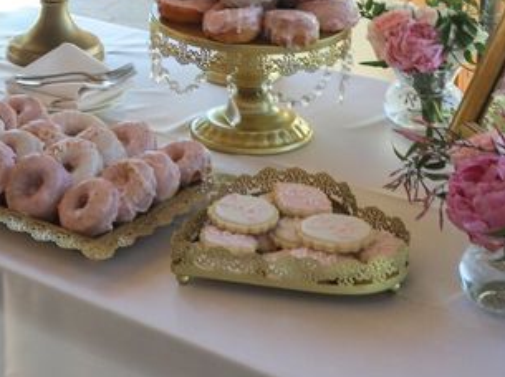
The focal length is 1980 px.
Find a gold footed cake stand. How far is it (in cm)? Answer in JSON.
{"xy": [245, 86], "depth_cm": 238.5}
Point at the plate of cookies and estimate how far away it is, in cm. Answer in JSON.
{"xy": [292, 237], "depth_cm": 203.9}
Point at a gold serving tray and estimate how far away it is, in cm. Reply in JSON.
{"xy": [50, 229], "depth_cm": 209.4}
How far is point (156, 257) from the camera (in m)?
2.087
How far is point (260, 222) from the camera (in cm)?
205.0
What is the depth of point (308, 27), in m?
2.243
